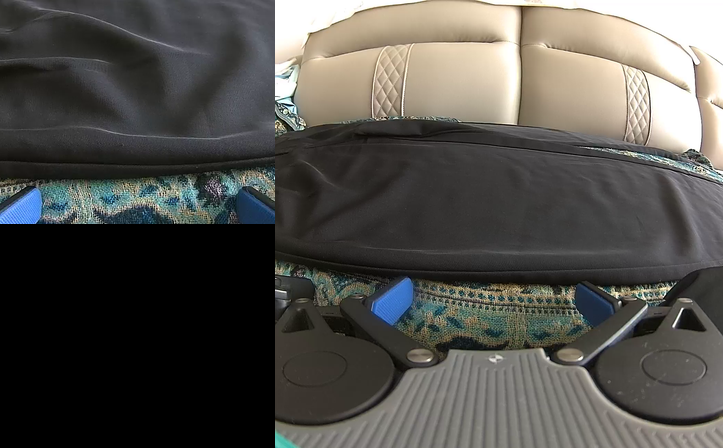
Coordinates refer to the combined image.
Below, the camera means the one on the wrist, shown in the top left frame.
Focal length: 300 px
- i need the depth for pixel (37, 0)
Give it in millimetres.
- I'd estimate 251 millimetres.
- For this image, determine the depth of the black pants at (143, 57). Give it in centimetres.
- 19.2 centimetres from the camera.
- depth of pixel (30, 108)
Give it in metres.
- Maybe 0.169 metres.
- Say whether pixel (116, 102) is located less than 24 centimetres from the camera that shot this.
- Yes
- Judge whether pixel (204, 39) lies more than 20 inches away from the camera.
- No
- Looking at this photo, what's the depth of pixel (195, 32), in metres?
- Depth: 0.212 metres.
